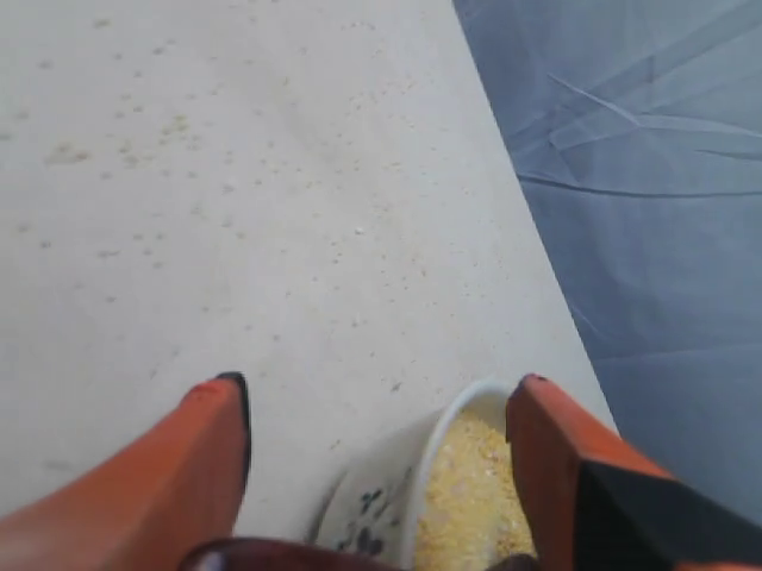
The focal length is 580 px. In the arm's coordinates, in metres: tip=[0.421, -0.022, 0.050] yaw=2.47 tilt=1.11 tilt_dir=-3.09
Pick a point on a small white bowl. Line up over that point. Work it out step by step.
Small white bowl: at (374, 510)
Spot straight below the gripper: (180, 417)
Error right in the image ≈ 0.033 m
Error up in the image ≈ -0.024 m
Image right, in the arm's axes = (cos(yaw), sin(yaw)) = (cos(2.47), sin(2.47)) = (-0.783, 0.622)
Image up, in the arm's axes = (-sin(yaw), cos(yaw)) = (-0.622, -0.783)
Move = error right · image right + error up · image up = 0.033 · (-0.783, 0.622) + (-0.024) · (-0.622, -0.783) = (-0.011, 0.039) m
Target = tip + move = (0.421, -0.022) + (-0.011, 0.039) = (0.410, 0.017) m
Length of the move = √((-0.011)² + 0.039²) = 0.041 m
Lined up before the move (within 0.02 m)? 0.041 ≥ 0.02, so no
